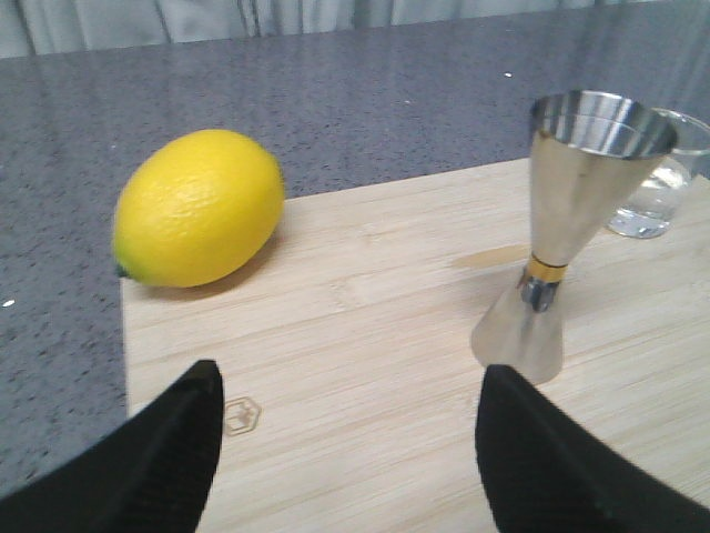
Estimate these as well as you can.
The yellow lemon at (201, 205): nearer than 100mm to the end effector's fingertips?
no

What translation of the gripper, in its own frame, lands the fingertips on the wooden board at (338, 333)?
left 6mm, then down 56mm, then forward 126mm

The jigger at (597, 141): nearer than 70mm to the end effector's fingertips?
no

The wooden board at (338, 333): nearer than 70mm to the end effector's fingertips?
no

